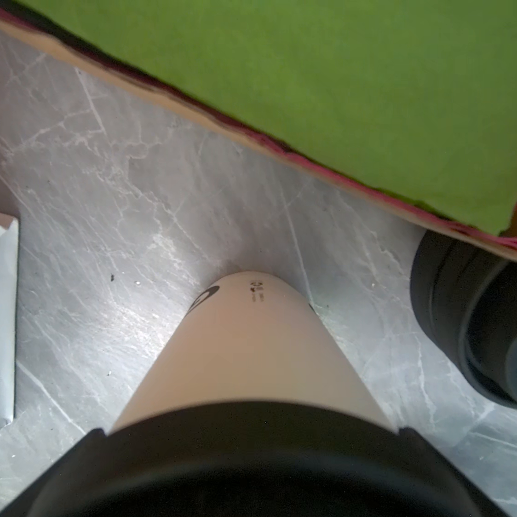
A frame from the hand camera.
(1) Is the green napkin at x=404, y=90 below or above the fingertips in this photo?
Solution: above
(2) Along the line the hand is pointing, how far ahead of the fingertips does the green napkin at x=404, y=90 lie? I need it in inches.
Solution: approximately 1.7 in
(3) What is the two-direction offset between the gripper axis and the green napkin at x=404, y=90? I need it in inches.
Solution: right 1.8 in, then up 3.6 in
